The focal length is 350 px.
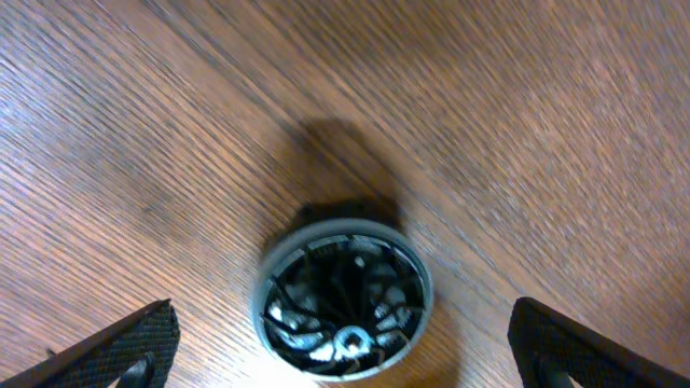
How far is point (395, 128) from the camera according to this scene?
0.108m

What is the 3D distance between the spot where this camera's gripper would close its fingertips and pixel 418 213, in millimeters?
44

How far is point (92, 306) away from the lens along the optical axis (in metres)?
0.114

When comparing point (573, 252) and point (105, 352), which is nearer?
point (105, 352)

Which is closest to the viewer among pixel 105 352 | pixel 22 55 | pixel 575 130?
pixel 105 352

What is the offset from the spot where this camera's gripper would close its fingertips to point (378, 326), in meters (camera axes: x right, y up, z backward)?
(0.010, -0.002, 0.000)

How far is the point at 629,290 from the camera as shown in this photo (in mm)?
140

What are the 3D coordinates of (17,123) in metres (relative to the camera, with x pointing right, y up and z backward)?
(-0.090, 0.020, -0.095)

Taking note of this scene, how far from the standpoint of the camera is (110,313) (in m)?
0.115

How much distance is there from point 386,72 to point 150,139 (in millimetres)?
71

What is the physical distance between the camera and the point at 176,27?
0.304ft

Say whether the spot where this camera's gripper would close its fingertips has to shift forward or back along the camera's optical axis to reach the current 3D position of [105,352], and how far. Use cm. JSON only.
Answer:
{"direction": "back", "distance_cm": 2.7}

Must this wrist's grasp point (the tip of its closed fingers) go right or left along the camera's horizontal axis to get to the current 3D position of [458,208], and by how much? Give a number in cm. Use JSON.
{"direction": "right", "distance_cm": 3.9}

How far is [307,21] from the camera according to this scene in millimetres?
96

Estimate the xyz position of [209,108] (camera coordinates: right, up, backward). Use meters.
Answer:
(-0.039, 0.025, -0.100)

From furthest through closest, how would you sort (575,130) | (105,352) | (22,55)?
(575,130), (22,55), (105,352)

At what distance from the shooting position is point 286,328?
95 millimetres

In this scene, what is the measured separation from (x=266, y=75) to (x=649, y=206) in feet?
0.470

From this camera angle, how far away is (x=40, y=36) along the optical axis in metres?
0.090

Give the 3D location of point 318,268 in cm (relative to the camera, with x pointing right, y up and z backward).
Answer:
(-0.7, -1.9, -9.2)

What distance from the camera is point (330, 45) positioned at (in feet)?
0.323

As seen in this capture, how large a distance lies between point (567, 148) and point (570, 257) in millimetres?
43

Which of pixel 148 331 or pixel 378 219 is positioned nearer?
pixel 148 331

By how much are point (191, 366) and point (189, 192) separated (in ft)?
0.219

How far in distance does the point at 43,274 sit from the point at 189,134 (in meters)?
0.066

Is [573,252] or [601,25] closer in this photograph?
[601,25]
